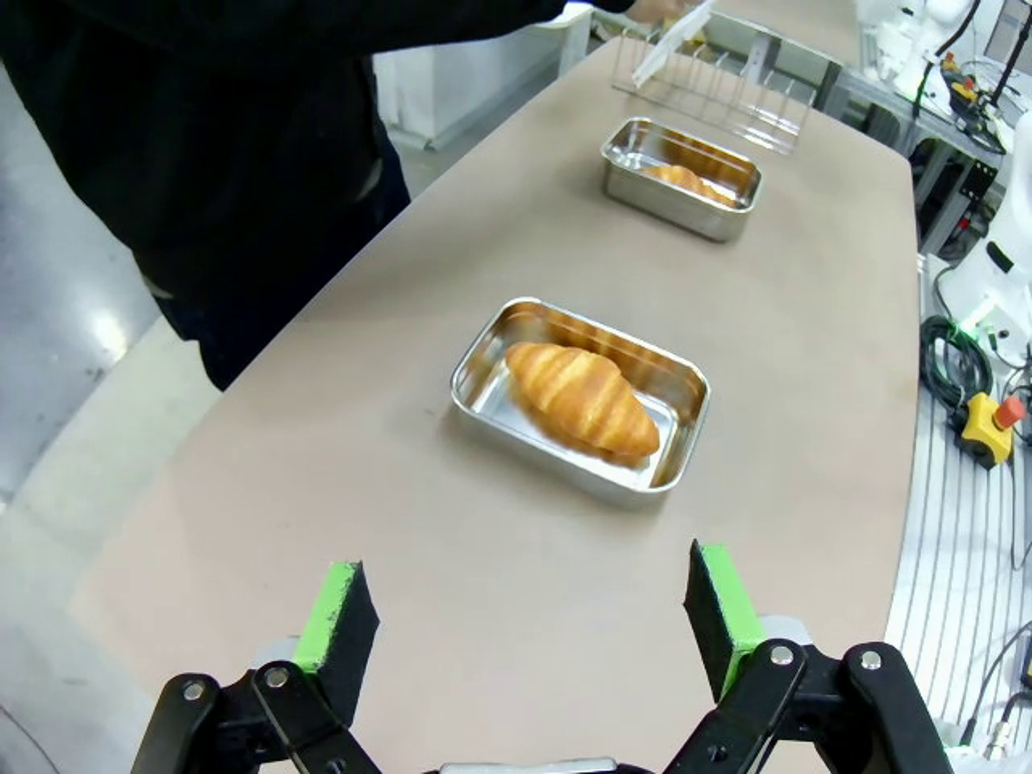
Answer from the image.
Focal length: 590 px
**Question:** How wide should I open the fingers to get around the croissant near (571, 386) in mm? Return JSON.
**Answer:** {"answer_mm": 68}

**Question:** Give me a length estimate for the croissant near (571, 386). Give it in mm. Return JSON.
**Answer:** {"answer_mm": 135}

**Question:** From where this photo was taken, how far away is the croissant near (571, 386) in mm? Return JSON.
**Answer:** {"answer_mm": 457}

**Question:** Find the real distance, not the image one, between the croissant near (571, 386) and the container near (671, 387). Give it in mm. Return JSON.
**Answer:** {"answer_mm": 89}

